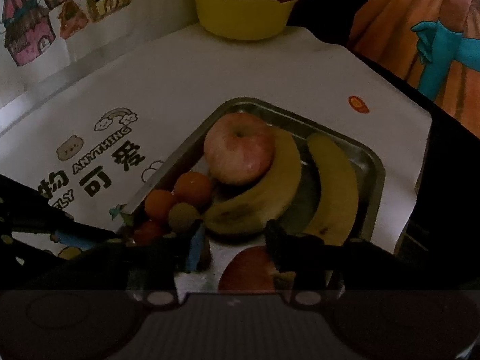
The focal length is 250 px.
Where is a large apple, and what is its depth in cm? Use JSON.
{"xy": [239, 150], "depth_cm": 20.6}
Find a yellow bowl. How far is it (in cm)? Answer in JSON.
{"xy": [242, 14], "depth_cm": 34.1}
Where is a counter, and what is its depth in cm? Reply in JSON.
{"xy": [232, 72], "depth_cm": 35.7}
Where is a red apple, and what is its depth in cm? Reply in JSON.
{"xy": [249, 272], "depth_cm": 14.2}
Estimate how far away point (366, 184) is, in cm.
23.9
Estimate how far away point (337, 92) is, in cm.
34.9
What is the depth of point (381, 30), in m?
0.516
